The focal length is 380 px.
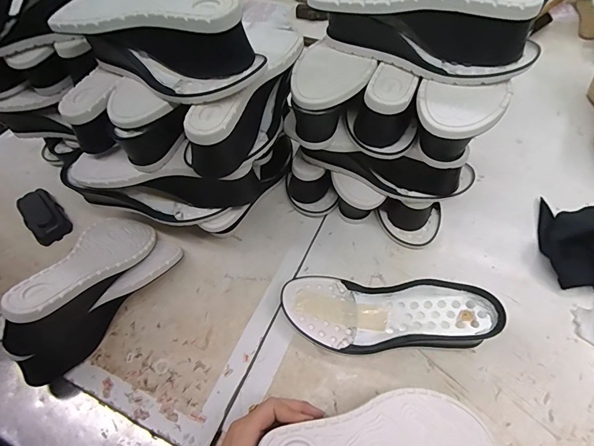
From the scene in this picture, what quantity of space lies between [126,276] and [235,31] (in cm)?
30.6

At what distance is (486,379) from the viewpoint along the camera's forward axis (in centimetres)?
41.5

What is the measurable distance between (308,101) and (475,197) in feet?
1.015

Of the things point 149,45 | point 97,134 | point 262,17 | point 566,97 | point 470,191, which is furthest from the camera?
point 262,17

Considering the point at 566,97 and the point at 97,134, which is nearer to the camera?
the point at 97,134

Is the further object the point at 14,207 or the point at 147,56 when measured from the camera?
the point at 14,207

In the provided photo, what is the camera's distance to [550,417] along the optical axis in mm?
391

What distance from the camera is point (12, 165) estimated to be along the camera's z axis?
64.2cm

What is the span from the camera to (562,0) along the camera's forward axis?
857mm

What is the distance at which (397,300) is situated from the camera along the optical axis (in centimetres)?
43.8

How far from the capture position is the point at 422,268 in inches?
19.70

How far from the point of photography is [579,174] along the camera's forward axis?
58.2 centimetres

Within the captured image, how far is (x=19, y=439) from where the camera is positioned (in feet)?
1.303

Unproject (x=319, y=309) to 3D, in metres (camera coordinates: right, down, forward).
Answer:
(0.026, 0.105, 0.456)

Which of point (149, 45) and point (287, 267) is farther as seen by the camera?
point (287, 267)

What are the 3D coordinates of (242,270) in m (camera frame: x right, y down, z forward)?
(-0.075, 0.064, 0.502)

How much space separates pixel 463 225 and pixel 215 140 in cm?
36.6

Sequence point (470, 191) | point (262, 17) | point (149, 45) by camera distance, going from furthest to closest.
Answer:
1. point (262, 17)
2. point (470, 191)
3. point (149, 45)

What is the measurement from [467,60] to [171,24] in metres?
0.308

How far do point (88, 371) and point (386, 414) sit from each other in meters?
0.335

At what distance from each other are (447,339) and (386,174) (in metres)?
0.255

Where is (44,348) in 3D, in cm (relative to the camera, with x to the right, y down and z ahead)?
(-26.6, 13.2, 37.8)

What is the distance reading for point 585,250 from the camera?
47.7 centimetres
